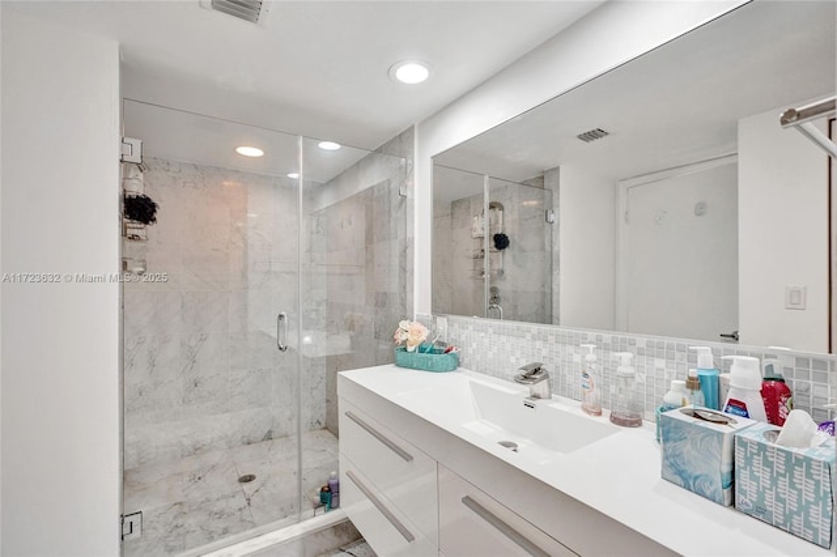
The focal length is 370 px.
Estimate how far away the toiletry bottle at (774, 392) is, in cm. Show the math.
Edge pixels: (766, 359), (782, 425)
Actual size ≈ 15.2 cm
Size in the image = √((782 - 766)² + (425 - 359)²) = 68 px
Distance from the camera = focal length · actual size / size in the image = 370 · 15.2 / 68 = 82.7 cm
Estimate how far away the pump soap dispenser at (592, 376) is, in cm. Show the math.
Edge pixels: (587, 344), (592, 415)
Actual size ≈ 22.7 cm
Size in the image = √((592 - 587)² + (415 - 344)²) = 71 px
Distance from the camera = focal length · actual size / size in the image = 370 · 22.7 / 71 = 118.3 cm
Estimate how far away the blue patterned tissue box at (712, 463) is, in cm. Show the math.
Edge pixels: (661, 413), (731, 505)
Actual size ≈ 22.4 cm
Size in the image = √((731 - 661)² + (505 - 413)²) = 116 px
Distance from the camera = focal length · actual size / size in the image = 370 · 22.4 / 116 = 71.4 cm
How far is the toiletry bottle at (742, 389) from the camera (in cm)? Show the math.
Edge pixels: (744, 356), (744, 418)
Actual size ≈ 13.3 cm
Size in the image = 418 - 356 = 62 px
Distance from the camera = focal length · actual size / size in the image = 370 · 13.3 / 62 = 79.4 cm
